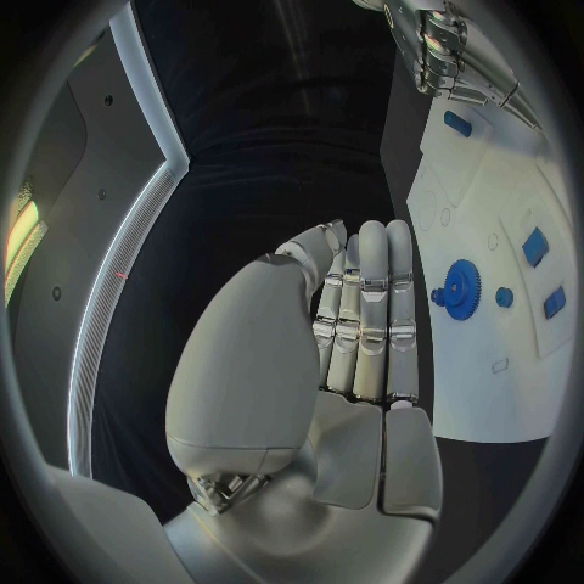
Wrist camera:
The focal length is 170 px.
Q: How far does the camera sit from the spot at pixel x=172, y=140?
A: 112.3 cm.
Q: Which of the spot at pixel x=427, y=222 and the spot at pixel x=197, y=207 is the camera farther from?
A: The spot at pixel x=197, y=207.
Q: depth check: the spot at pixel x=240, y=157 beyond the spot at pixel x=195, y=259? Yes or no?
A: Yes.
